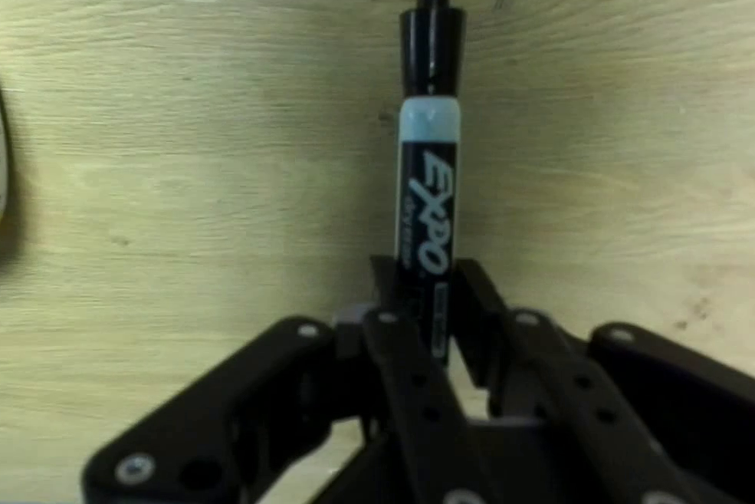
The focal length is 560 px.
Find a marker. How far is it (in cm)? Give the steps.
Position in the image: (431, 24)
Edge pixels: (399, 175), (457, 176)
Apparent size = sqrt((457 - 399)^2 + (176 - 175)^2) = 58 px
Physical size: about 1.7 cm
Depth = focal length * physical size / apparent size = 560 * 1.7 / 58 = 16.4 cm
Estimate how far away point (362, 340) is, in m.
0.123
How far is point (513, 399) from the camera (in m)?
0.119
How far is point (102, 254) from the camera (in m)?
0.371
